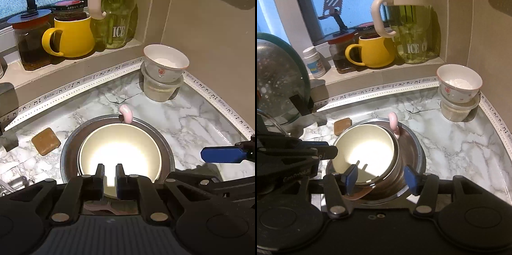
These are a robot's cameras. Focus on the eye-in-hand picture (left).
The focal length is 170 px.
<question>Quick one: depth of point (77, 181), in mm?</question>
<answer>Its depth is about 94 millimetres.</answer>
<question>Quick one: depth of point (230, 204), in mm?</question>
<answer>Its depth is about 63 millimetres.</answer>
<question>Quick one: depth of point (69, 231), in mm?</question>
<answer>Its depth is about 50 millimetres.</answer>
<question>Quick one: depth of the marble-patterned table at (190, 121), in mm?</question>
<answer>Its depth is about 406 millimetres.</answer>
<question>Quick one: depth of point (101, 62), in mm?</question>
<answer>Its depth is about 349 millimetres.</answer>
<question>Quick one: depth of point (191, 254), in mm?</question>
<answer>Its depth is about 40 millimetres.</answer>
